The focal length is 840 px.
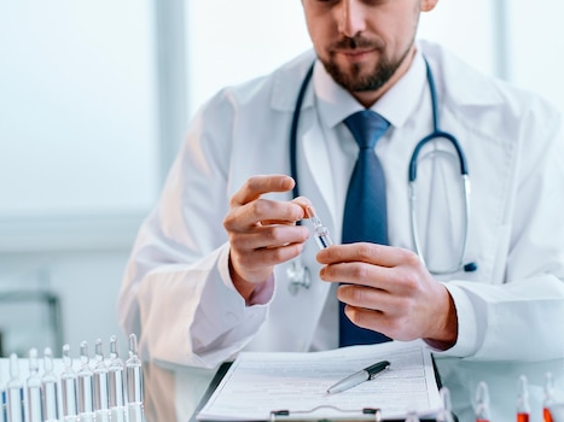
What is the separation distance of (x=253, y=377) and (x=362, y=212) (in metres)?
0.63

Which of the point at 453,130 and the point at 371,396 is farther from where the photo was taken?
the point at 453,130

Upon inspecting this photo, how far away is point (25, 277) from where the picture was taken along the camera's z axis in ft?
13.6

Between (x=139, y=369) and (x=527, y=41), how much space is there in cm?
310

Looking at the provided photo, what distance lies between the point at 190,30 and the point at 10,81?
93cm

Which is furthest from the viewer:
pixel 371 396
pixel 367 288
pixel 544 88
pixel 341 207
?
pixel 544 88

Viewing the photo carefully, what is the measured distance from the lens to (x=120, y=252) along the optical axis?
166 inches

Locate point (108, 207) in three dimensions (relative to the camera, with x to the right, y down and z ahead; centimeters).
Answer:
(-87, -1, 423)

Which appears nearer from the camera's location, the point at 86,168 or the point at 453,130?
the point at 453,130

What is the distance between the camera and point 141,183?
4.21m

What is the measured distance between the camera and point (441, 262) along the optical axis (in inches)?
73.3

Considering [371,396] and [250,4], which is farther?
[250,4]

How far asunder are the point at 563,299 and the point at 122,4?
10.2ft

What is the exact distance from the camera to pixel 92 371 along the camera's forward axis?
1159mm

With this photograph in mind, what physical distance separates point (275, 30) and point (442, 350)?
2800mm

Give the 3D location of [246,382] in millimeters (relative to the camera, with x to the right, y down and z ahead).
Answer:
(-53, 263, 1284)

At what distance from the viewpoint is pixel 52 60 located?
4.15m

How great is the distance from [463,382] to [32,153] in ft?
10.8

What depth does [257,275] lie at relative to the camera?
1.57m

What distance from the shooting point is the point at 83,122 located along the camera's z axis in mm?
4182

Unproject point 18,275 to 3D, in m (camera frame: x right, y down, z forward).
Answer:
(-1.31, 0.32, 4.23)

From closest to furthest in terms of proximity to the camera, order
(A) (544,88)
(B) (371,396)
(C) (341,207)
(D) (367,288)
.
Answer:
(B) (371,396) → (D) (367,288) → (C) (341,207) → (A) (544,88)

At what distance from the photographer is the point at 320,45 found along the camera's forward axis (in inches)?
74.2
